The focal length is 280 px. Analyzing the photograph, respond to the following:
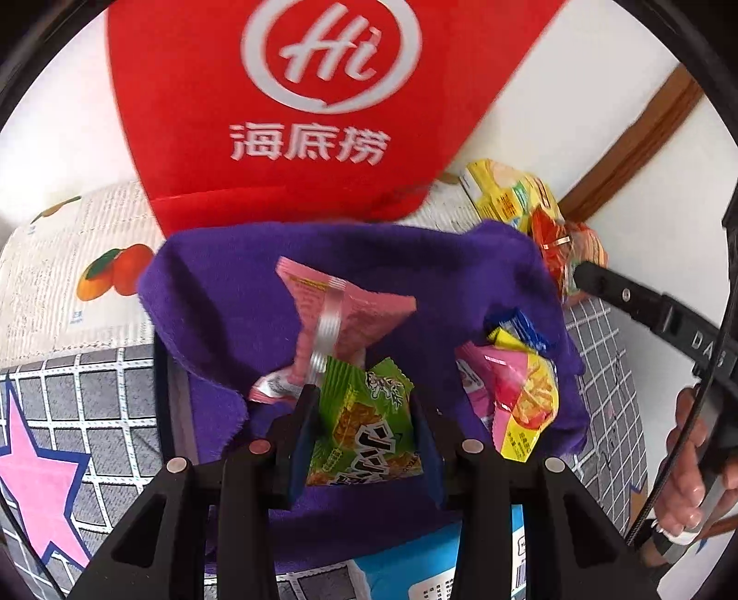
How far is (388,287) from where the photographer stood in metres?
0.218

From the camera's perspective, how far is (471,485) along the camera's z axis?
2.44 inches

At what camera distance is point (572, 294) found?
0.880 ft

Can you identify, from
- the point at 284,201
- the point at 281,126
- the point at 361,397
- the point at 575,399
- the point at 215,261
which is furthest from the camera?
the point at 575,399

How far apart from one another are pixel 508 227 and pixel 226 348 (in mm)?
284

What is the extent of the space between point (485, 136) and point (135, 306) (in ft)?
1.409

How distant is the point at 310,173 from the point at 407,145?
0.067m

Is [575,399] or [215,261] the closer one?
[215,261]

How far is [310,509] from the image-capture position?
0.470 ft

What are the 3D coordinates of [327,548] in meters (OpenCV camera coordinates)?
(-0.020, 0.128, 0.120)

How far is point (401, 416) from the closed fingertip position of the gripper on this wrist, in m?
0.032

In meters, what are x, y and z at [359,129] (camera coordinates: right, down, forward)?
(-0.002, -0.113, 0.142)

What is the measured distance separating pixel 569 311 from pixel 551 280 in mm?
93

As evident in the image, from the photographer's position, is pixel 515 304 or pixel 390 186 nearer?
pixel 390 186

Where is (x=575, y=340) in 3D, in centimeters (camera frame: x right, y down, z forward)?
(26.6, 2.5, 28.4)

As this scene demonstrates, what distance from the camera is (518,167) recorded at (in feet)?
1.190

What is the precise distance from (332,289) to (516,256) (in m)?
0.202

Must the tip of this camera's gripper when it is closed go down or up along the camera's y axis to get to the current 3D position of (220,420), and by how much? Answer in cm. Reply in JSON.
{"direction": "down", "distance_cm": 2.3}

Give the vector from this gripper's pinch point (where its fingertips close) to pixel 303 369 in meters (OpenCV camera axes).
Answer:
(-0.029, -0.012, 0.001)

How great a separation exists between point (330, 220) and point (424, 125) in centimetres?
10.7

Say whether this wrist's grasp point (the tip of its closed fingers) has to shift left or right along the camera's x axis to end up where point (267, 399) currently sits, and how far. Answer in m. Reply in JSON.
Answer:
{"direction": "left", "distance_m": 0.055}

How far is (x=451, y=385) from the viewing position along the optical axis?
8.14 inches

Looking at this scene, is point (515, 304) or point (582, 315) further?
point (582, 315)

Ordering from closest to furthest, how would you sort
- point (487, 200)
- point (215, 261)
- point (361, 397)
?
1. point (361, 397)
2. point (215, 261)
3. point (487, 200)

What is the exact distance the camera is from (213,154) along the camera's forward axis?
5.11 inches

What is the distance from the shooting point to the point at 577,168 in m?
0.378

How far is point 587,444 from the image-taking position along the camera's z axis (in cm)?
23.0
